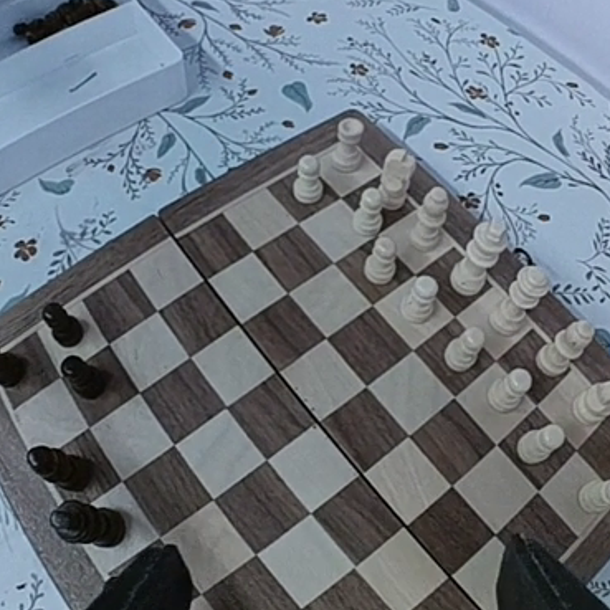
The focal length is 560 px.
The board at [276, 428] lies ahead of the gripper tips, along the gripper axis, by 0.13 metres.
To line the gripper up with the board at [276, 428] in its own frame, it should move 0.03 metres left and 0.08 metres down.
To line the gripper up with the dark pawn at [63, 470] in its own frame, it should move 0.11 metres left and 0.07 metres down.
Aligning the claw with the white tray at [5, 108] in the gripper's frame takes 0.25 metres left and 0.05 metres up.
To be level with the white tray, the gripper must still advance 0.33 metres.
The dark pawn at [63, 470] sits 0.21 metres from the camera.
